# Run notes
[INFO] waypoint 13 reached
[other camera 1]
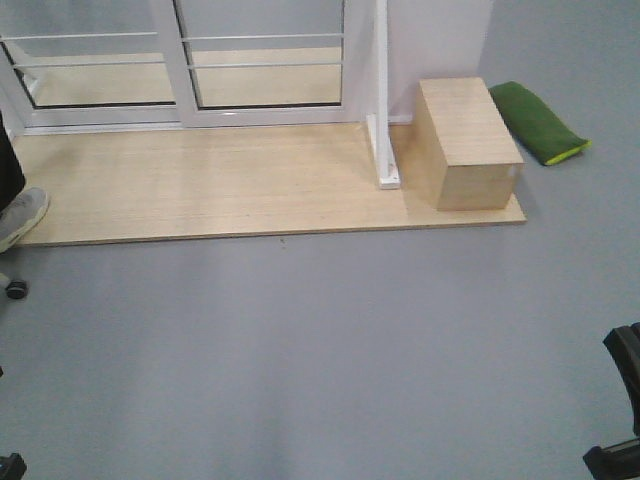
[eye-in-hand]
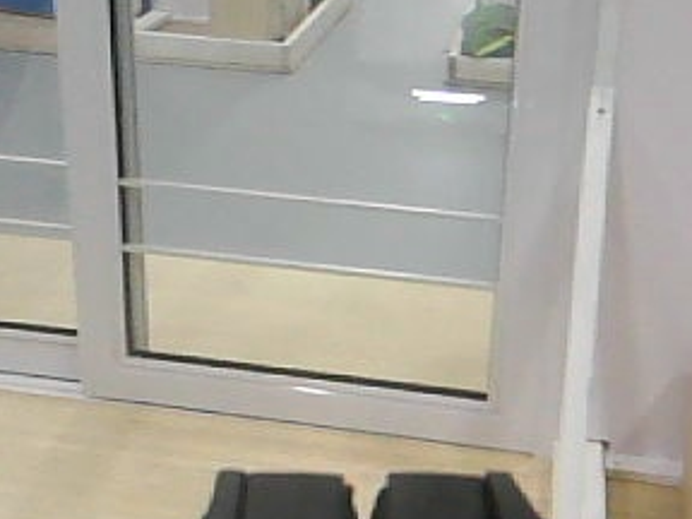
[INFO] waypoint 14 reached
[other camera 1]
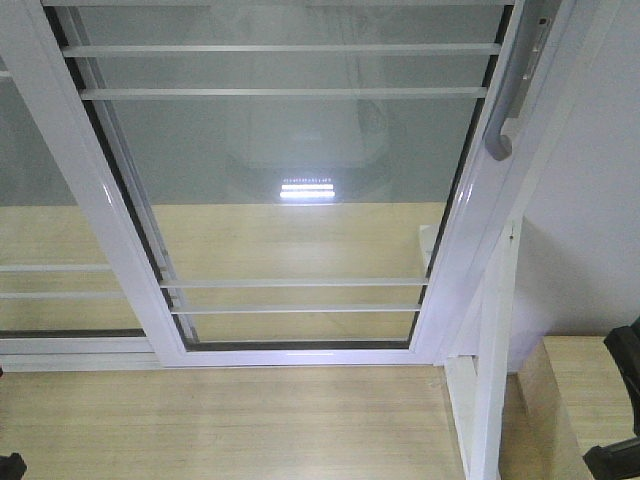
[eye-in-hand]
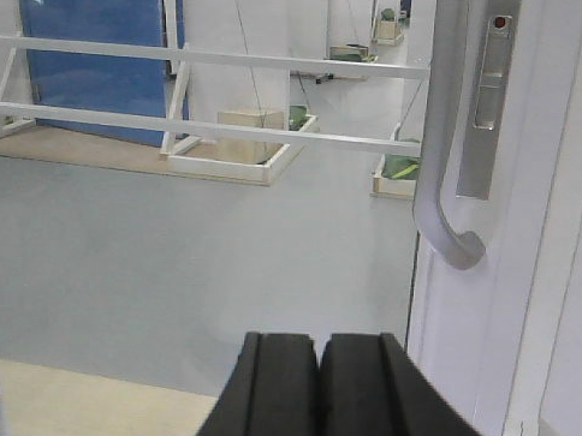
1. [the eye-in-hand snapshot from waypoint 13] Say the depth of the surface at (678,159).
1.61 meters
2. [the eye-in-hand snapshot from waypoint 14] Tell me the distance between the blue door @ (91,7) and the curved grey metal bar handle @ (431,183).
0.34 meters
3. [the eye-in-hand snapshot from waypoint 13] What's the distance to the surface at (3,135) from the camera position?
1.82 meters
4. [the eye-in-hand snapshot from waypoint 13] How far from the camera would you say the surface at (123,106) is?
1.75 meters
